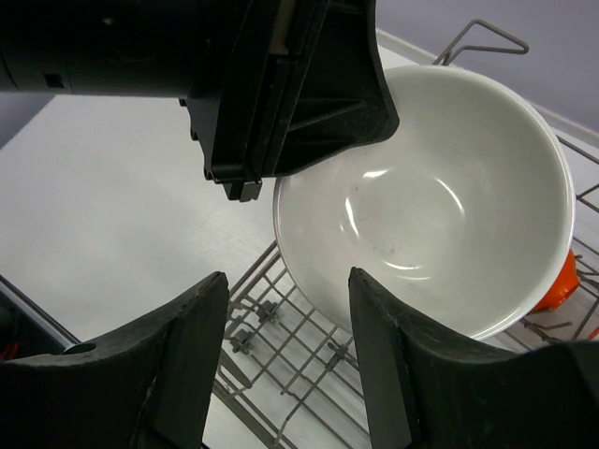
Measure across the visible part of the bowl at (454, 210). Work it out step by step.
Actual size ≈ 11.9 cm
Opposite edges: (330, 319), (537, 112)
Size in the image = √((537 − 330)² + (319 − 112)²) = 293 px
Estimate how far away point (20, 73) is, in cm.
8.4
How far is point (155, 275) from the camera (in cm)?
55.2
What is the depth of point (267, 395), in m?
0.490
